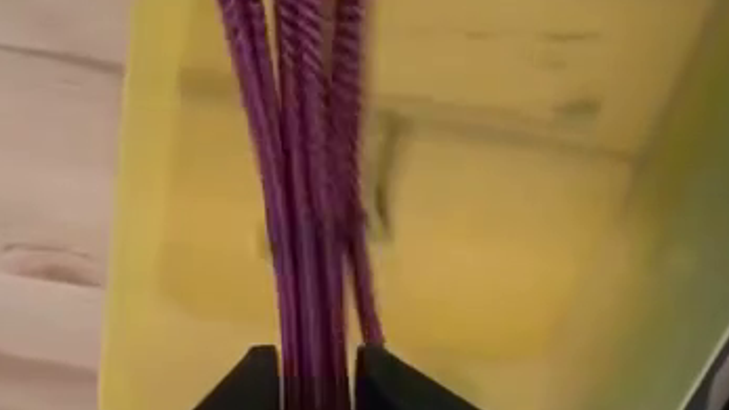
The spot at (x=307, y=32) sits 109 millimetres from the camera.
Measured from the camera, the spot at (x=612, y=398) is 261 millimetres away.
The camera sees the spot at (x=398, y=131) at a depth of 249 millimetres.
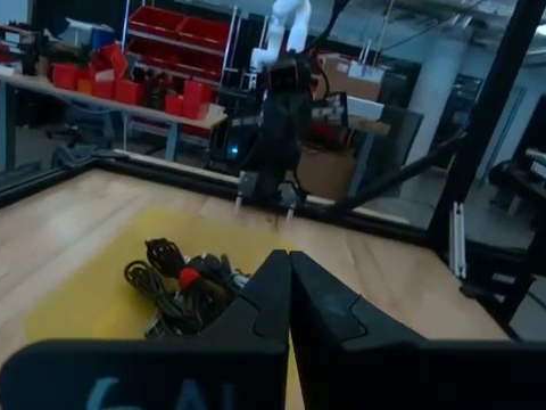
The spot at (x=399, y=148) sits 3083 millimetres from the camera.
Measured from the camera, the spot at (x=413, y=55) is 5072 millimetres away.
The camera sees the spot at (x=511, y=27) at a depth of 666 millimetres.
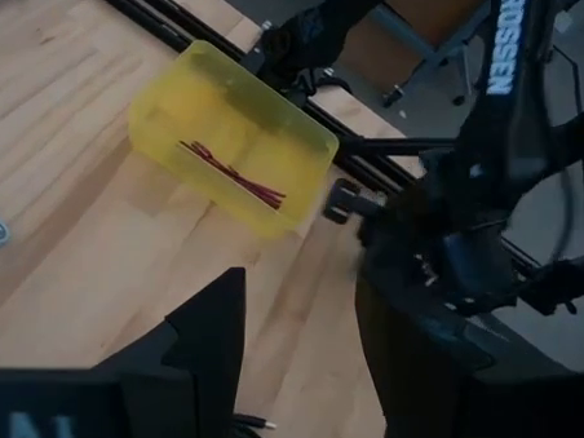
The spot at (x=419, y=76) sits 2298 millimetres from the camera.
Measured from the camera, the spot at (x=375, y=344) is 93 millimetres away.
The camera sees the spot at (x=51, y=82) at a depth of 517 millimetres.
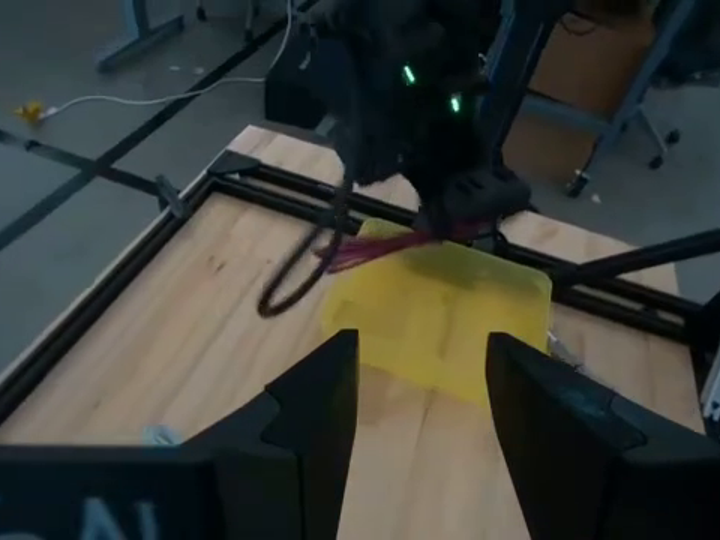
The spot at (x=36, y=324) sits 1543 millimetres from the camera.
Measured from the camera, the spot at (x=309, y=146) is 853 millimetres away.
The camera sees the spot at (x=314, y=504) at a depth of 64 millimetres.
